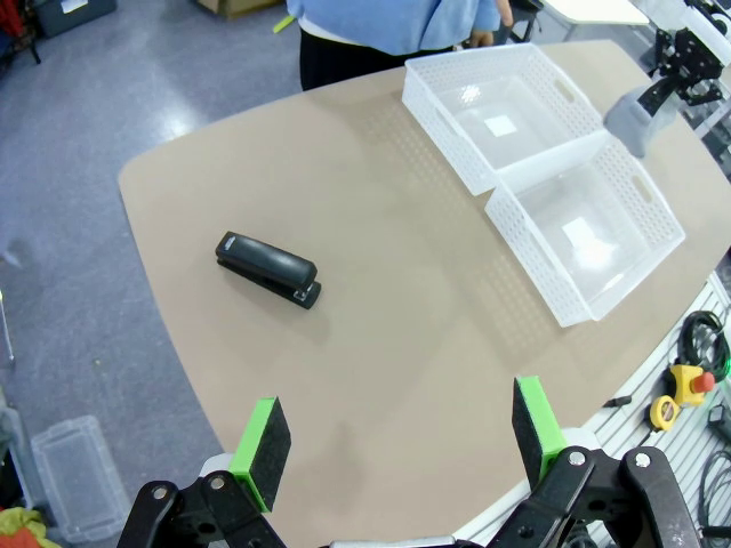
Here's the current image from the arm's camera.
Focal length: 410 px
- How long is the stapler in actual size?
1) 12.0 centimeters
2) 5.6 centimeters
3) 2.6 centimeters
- 1
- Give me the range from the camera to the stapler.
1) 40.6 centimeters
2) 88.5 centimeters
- 1
